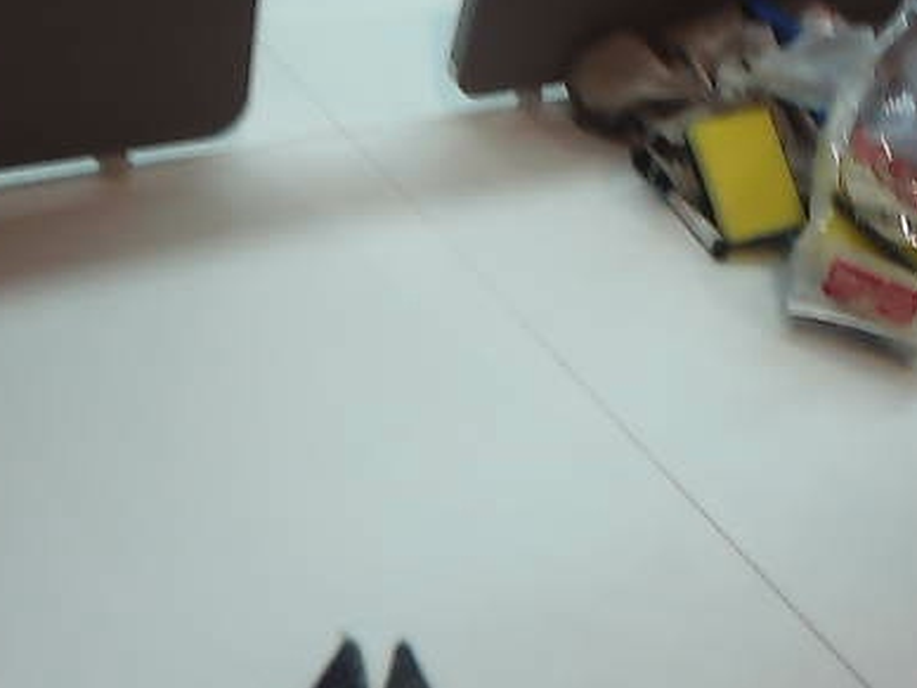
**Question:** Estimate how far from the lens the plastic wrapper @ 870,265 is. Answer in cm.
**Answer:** 81

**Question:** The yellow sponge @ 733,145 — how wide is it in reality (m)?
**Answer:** 0.07

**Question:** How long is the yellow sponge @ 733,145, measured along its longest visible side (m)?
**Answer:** 0.11

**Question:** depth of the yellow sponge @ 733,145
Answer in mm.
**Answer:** 903

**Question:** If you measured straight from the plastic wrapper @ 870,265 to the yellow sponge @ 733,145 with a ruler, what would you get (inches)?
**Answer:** 6

